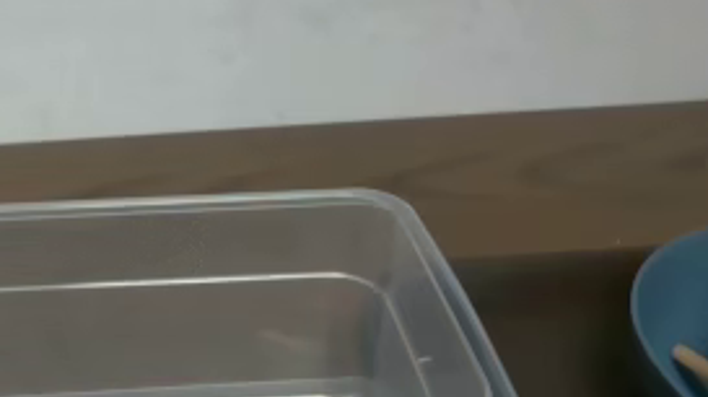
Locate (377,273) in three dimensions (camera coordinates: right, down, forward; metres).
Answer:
(0.007, 0.027, 0.306)

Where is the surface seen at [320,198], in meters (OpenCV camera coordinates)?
(-0.013, 0.000, 0.311)

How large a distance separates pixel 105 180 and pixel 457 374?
362 millimetres

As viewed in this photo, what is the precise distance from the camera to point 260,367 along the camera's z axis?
336mm

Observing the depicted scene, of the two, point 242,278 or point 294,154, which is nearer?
point 242,278

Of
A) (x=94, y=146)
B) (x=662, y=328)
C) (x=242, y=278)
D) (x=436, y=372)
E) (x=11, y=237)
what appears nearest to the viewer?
(x=436, y=372)

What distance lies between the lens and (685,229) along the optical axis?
509 millimetres

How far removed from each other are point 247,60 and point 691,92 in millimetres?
339

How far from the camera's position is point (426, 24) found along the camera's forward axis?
616mm

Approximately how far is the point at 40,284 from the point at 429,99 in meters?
0.39

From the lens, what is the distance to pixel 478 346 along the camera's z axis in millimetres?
229

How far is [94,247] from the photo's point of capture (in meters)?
0.30

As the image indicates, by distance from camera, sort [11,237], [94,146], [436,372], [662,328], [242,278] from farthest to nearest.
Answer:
[94,146] → [662,328] → [242,278] → [11,237] → [436,372]

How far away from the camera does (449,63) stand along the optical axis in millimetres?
633

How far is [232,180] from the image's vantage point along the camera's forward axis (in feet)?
1.78

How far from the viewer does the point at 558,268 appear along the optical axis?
458mm

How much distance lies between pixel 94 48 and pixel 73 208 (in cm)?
29.7

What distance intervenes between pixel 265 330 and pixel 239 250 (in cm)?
3.8

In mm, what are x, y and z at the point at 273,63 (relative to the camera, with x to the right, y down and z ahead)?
(-59, -94, 600)

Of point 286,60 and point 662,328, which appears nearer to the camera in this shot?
point 662,328

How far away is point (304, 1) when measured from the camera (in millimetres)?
586

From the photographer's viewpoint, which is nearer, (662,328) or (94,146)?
(662,328)

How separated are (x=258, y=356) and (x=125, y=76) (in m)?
0.31
